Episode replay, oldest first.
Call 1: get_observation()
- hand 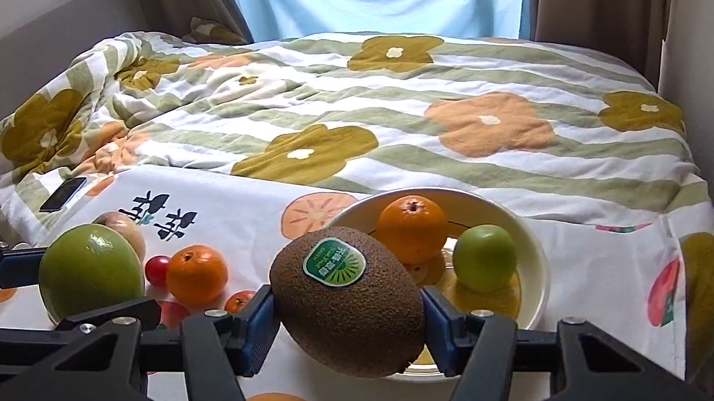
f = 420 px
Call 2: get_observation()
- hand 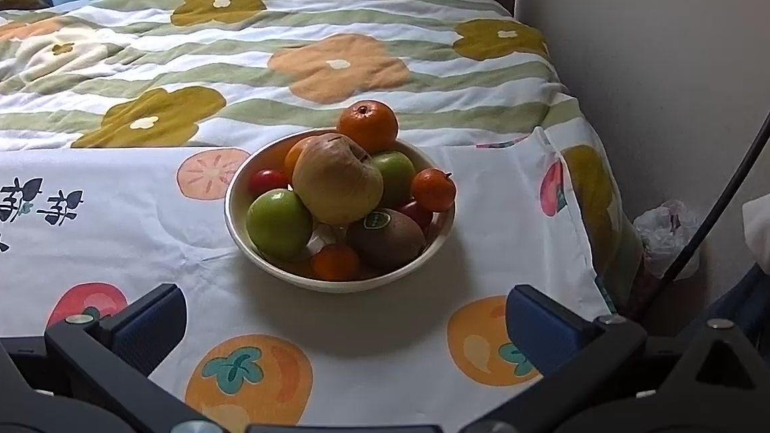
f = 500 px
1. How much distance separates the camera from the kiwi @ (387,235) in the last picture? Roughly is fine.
0.39 meters.
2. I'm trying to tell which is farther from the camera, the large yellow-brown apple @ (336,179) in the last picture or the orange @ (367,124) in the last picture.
The orange.
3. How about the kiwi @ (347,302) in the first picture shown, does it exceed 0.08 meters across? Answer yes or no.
No.
